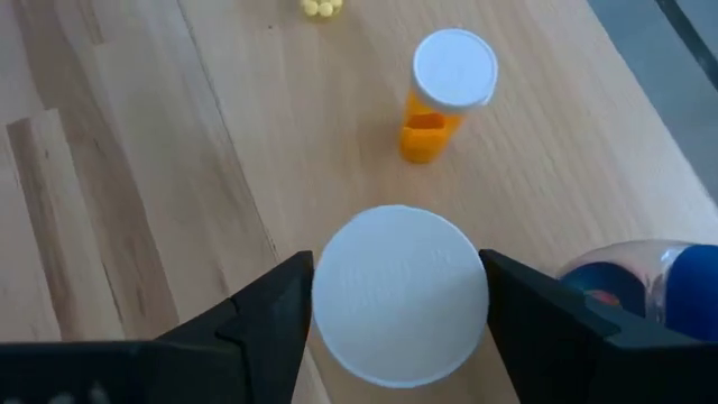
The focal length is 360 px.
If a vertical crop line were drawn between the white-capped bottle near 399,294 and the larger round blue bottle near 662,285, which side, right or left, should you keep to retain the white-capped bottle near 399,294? Left
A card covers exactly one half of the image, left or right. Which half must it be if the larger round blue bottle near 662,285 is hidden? Right
